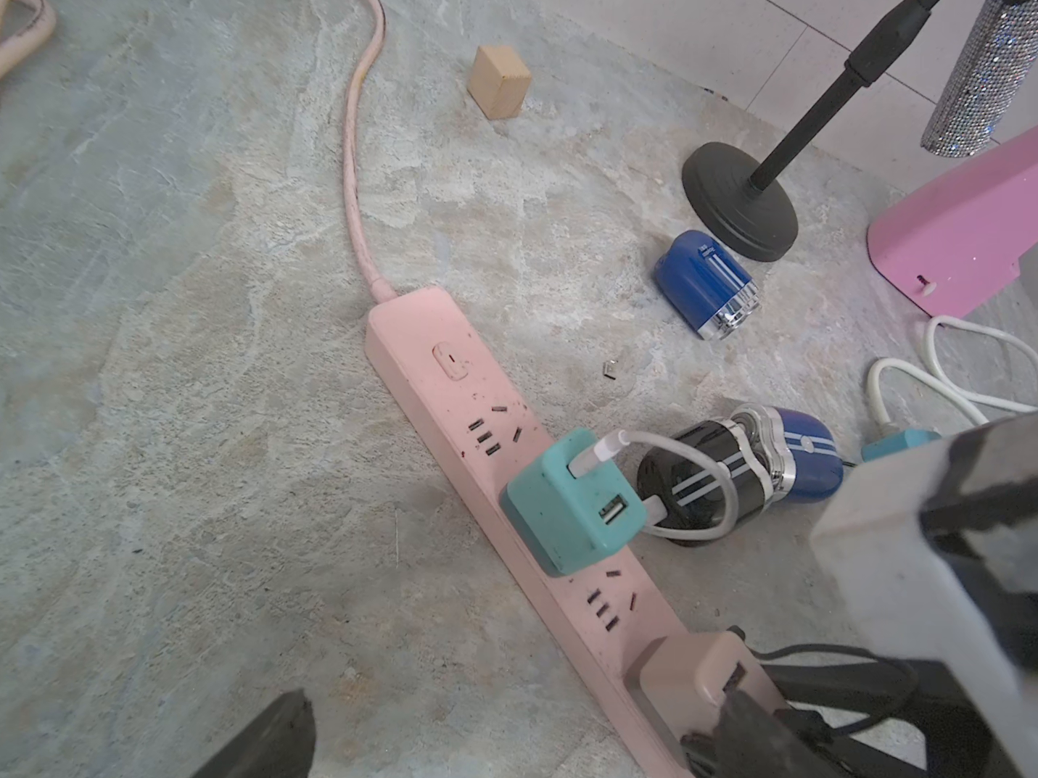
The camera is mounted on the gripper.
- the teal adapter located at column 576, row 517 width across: 0.049m
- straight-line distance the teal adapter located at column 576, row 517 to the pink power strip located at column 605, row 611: 0.052m
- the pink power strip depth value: 0.213m
